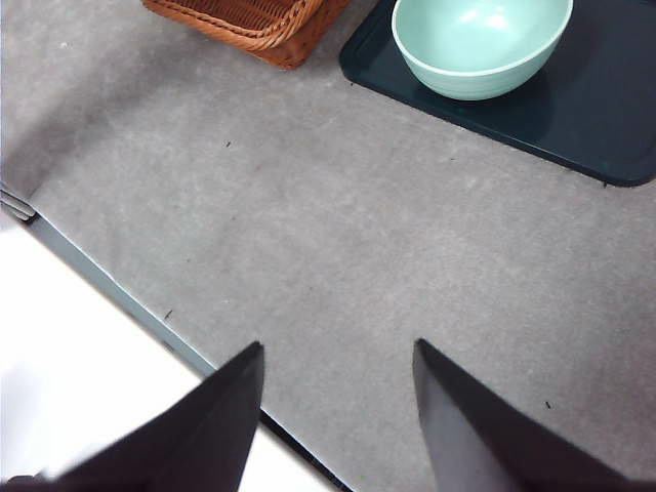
From where the picture was taken, the point at (108, 257) is about 40 cm away.
Going straight from the point at (194, 272) to the point at (398, 333) covers 17 cm.
Of the point at (398, 333) and the point at (194, 272), the one sitting further away is the point at (194, 272).
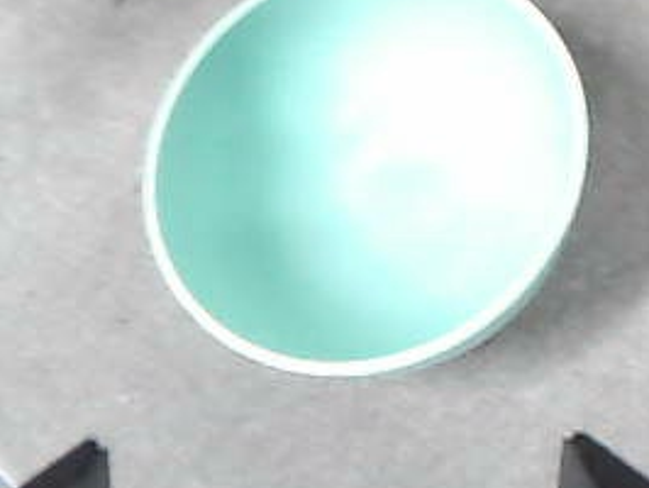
From where the picture was taken, the point at (18, 50) is about 41 cm away.
Going straight from the point at (181, 20) to the point at (535, 167) covers 14 cm.
Of the point at (535, 167) and the point at (42, 484), the one sitting further away is the point at (535, 167).
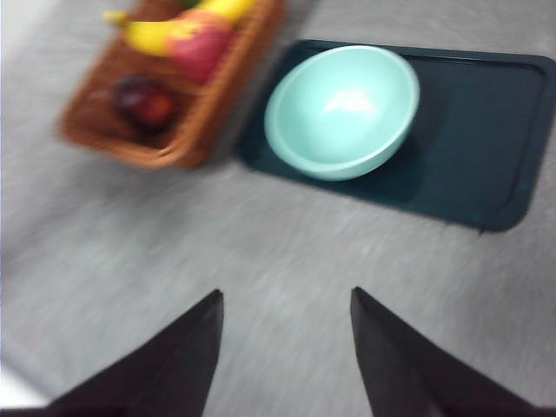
From where the picture was taken, the point at (157, 168) is about 44 cm away.
Going straight from the point at (429, 57) to the point at (121, 307) covers 38 cm.
Of the point at (385, 116) and the point at (541, 261), the one sitting further away is the point at (385, 116).
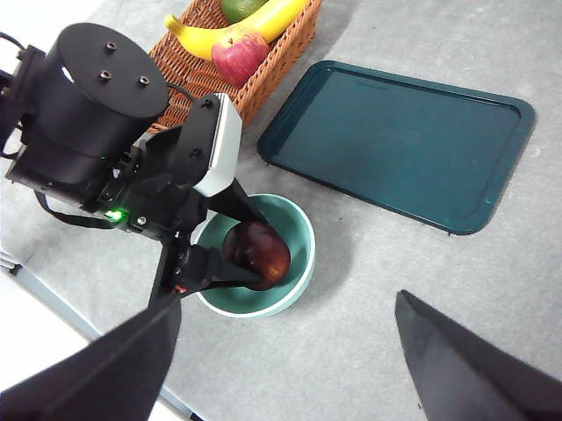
From where the picture was taken, the point at (377, 363) is about 33 cm away.
Going straight from the point at (377, 363) to the point at (290, 192) covers 20 cm.
Of the point at (434, 212) and the point at (303, 127), the one sitting further away is the point at (303, 127).
